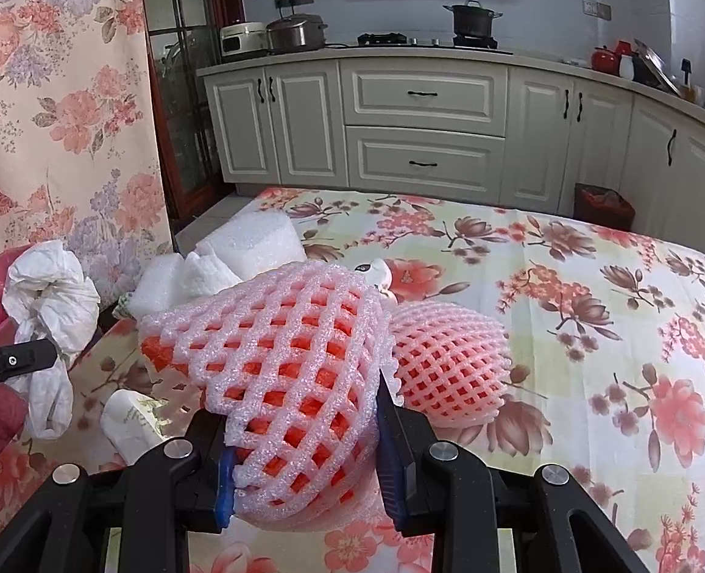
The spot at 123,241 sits 62.3 cm from the camera.
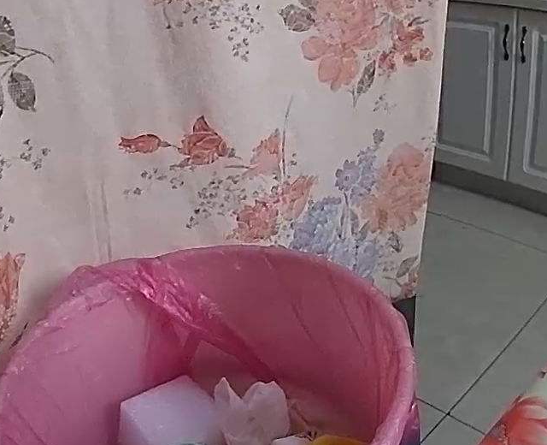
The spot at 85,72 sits 36.7 cm from the camera.
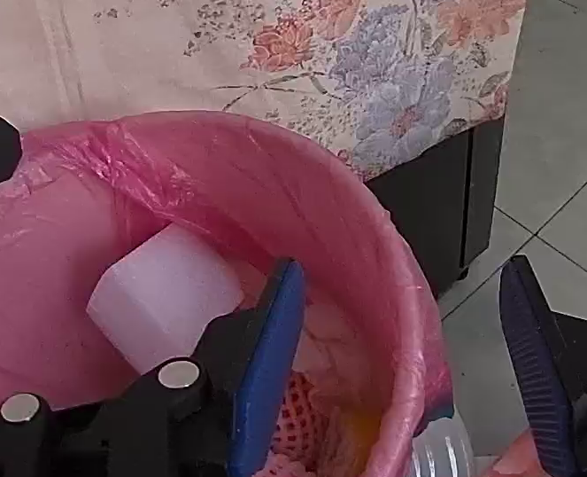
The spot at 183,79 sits 35.6 cm from the camera.
